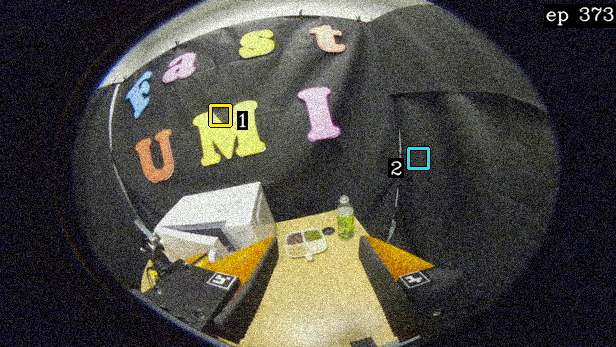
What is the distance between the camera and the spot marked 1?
Close to 26.2 inches.
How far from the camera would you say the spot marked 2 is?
27.3 inches, roughly.
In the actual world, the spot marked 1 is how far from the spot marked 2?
Looks like 40.4 inches.
